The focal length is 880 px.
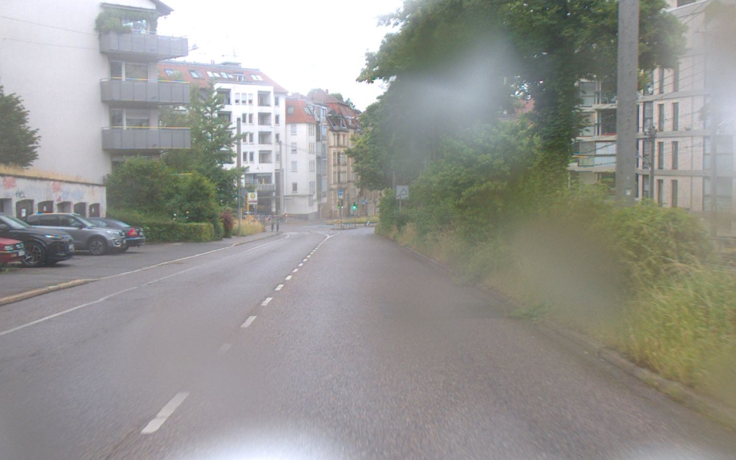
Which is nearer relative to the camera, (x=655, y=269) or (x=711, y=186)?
(x=655, y=269)

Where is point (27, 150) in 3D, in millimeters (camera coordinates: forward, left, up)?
(45900, 17787, 3936)

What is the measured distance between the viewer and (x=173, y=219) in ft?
167

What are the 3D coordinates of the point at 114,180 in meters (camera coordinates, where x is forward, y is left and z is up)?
(51.54, 14.88, 2.77)

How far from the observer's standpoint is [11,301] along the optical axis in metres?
16.5

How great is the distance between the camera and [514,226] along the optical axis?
22892mm

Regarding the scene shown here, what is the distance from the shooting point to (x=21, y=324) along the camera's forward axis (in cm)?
1296

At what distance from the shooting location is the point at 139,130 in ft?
189

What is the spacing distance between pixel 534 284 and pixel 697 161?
56.0 meters

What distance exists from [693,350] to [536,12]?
10.8 metres

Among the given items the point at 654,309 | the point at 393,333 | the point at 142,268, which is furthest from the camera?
the point at 142,268

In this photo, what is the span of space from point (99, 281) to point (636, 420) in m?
17.5

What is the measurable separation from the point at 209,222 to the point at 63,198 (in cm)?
1105

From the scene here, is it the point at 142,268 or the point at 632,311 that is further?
the point at 142,268

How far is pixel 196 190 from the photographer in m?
51.9

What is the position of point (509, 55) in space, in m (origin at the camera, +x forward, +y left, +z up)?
(16.83, -2.71, 3.19)

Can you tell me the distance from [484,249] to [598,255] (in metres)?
7.89

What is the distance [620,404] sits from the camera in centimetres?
719

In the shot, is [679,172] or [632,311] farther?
[679,172]

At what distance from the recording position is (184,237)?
1982 inches

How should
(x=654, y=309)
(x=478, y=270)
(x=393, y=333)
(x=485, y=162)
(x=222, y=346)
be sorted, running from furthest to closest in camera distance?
(x=485, y=162) → (x=478, y=270) → (x=393, y=333) → (x=222, y=346) → (x=654, y=309)

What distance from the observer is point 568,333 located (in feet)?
37.4

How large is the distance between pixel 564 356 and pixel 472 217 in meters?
14.0
